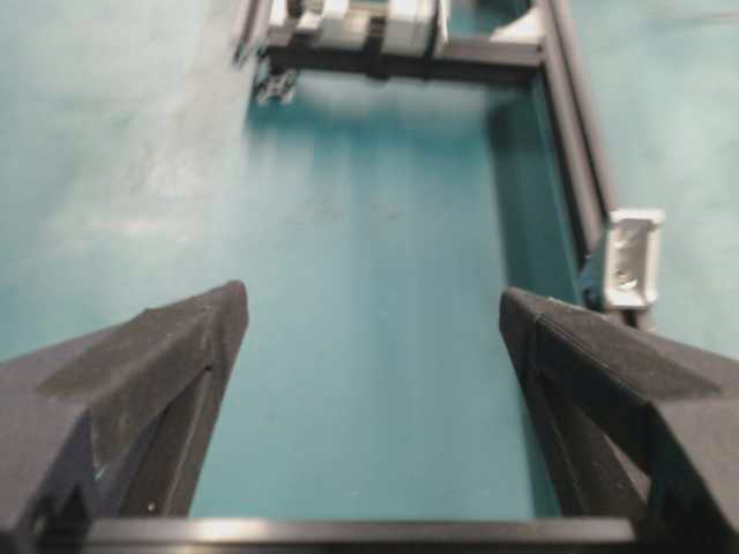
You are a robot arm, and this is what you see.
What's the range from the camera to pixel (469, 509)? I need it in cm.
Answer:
27 centimetres
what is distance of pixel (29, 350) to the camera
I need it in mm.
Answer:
305 millimetres
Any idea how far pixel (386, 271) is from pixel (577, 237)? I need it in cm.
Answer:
9 centimetres
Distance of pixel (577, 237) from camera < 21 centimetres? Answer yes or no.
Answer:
No
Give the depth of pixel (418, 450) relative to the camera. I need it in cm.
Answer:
28 centimetres
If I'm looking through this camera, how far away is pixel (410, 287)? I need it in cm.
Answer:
34 centimetres
